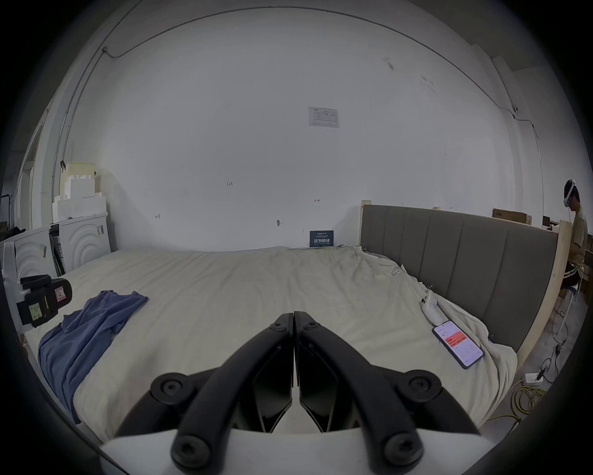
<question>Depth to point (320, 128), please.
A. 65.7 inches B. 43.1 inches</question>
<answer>B</answer>
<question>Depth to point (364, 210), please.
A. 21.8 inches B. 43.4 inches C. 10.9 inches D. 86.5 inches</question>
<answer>B</answer>
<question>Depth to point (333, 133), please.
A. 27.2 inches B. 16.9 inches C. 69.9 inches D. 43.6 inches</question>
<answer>D</answer>
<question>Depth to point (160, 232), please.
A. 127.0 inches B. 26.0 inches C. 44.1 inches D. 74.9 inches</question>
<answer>C</answer>
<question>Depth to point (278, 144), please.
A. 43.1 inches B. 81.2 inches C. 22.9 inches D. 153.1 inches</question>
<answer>A</answer>
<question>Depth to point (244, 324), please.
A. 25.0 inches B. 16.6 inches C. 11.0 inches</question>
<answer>B</answer>
